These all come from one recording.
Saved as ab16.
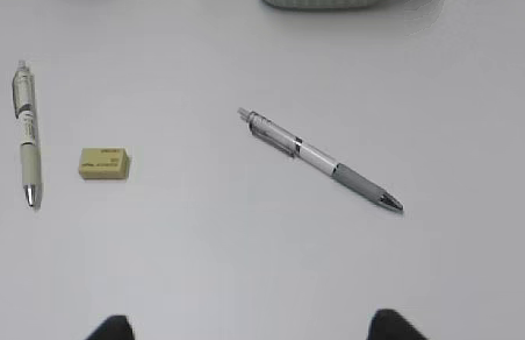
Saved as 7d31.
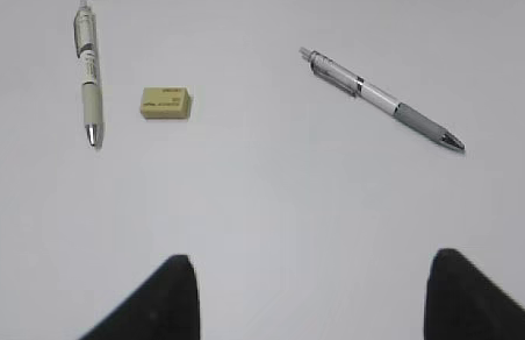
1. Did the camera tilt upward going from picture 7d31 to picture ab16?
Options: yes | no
yes
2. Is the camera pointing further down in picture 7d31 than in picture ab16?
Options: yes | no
yes
